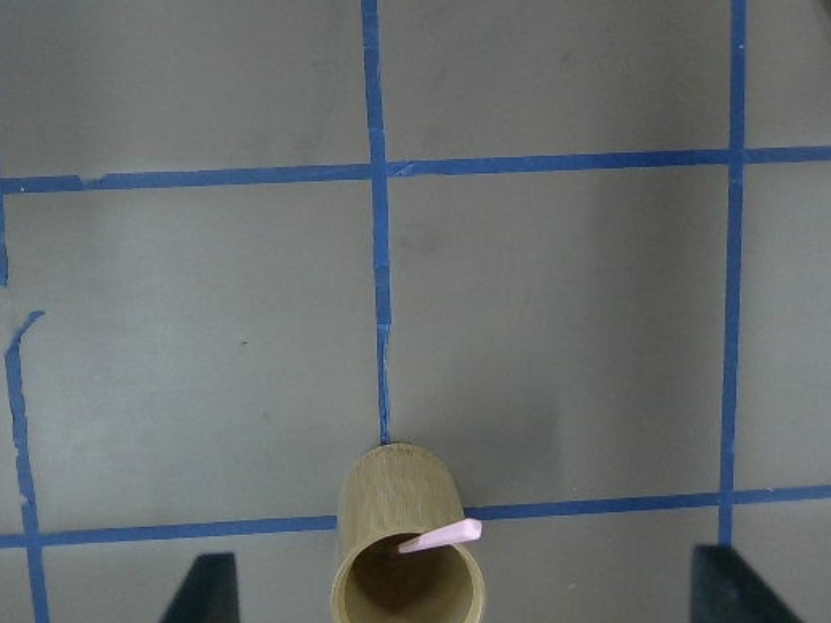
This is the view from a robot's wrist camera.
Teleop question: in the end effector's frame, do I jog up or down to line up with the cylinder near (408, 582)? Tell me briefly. The gripper should go down.
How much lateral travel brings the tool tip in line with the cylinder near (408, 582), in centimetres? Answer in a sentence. Measured left/right from the fingertips, the cylinder near (408, 582) sits 1.1 centimetres to the left.
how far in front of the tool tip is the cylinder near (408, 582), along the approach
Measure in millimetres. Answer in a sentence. The gripper's remaining advance to be level with the cylinder near (408, 582) is 290 millimetres.
